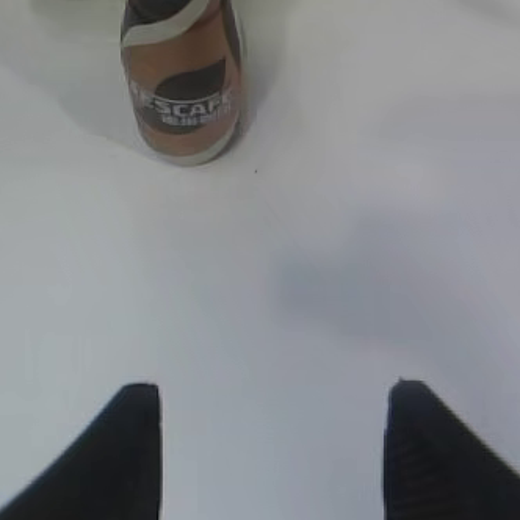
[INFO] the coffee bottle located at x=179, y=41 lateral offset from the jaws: 3.6 centimeters left.
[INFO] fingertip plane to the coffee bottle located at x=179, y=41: 22.1 centimeters.
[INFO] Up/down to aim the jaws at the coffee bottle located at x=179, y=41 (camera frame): Up.
